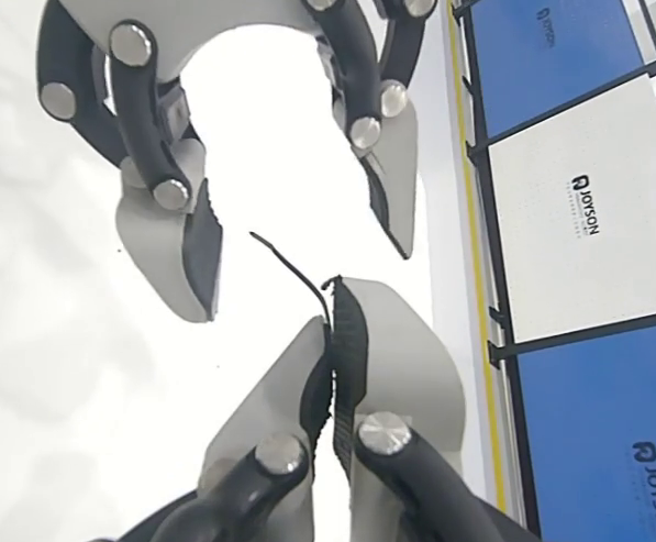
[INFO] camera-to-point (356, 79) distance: 0.14 metres
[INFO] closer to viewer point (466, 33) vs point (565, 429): Point (565, 429)
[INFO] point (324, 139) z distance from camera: 0.50 metres
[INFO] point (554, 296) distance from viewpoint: 2.44 metres
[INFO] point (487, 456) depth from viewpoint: 2.08 metres
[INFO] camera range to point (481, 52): 3.36 metres
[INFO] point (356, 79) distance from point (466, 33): 3.83 metres
